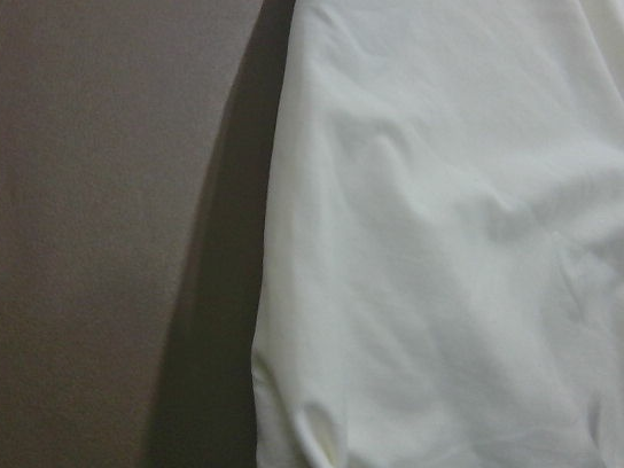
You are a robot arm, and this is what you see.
**Question:** Depth difference? the spot at pixel (x=501, y=56) vs. the spot at pixel (x=75, y=271). [cm] Answer in JSON.
**Answer:** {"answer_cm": 12.9}

**Question:** Hey, which is nearer the camera, the spot at pixel (x=561, y=180) or the spot at pixel (x=328, y=108)? Answer in JSON.
**Answer:** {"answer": "spot at pixel (x=328, y=108)"}

**Question:** Give me the range from the camera to the spot at pixel (x=492, y=45). [cm] Answer in JSON.
**Answer:** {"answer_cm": 27.5}

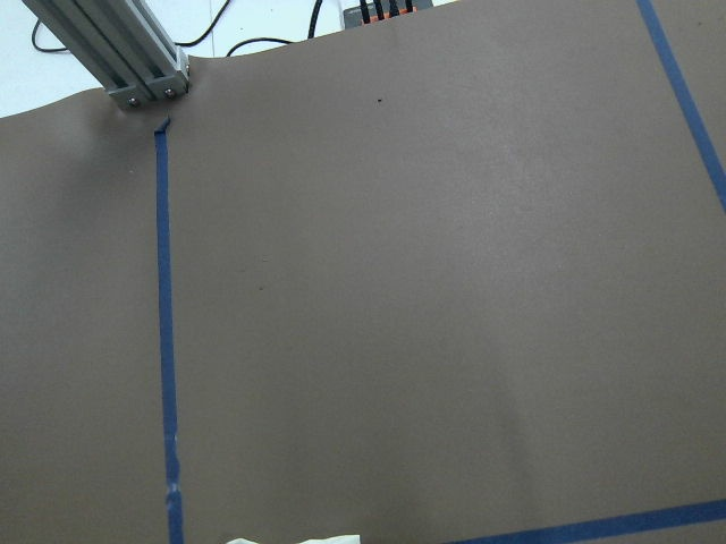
**Question:** Give me the range from the camera to the spot at pixel (x=680, y=160). [cm] Answer in JSON.
**Answer:** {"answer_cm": 36.1}

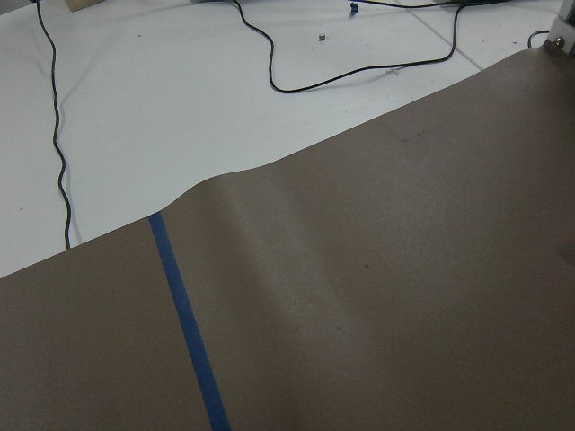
**Question:** Give me the range from the camera to the spot at pixel (x=66, y=225). [cm] Answer in JSON.
**Answer:** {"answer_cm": 46.5}

